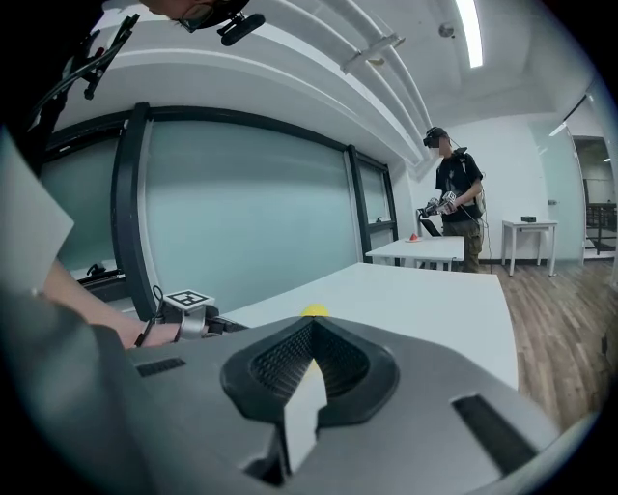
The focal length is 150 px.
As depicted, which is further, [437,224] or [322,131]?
[437,224]

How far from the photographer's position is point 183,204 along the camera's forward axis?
0.530 m

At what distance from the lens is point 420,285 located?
1.275 ft

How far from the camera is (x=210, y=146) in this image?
580mm

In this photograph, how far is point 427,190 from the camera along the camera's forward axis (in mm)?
1986

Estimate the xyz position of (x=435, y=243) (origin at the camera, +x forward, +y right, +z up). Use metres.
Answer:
(0.861, 0.901, 0.015)

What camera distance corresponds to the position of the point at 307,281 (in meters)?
0.959

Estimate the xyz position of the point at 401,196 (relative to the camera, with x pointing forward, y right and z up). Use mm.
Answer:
(1621, 1142, 611)

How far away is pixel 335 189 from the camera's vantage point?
44.27 inches

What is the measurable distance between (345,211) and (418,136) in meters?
1.332

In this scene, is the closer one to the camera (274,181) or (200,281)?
(200,281)

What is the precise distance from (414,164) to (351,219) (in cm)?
195.5

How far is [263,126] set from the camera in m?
0.707

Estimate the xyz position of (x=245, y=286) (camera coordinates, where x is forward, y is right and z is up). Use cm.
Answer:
(71.5, -34.1, -21.8)

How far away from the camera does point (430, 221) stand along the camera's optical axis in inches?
62.93

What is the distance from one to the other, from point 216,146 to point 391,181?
6.182 feet

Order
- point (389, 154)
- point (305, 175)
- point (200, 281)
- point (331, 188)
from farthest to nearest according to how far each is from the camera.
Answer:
1. point (389, 154)
2. point (331, 188)
3. point (305, 175)
4. point (200, 281)

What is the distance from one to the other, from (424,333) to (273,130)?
1.144 meters

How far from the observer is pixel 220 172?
0.626m

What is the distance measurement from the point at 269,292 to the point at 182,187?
70.2 cm

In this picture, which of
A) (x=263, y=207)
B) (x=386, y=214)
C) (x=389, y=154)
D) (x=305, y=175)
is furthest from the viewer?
(x=386, y=214)

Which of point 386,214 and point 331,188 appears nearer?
point 331,188

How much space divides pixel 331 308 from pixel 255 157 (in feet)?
2.794
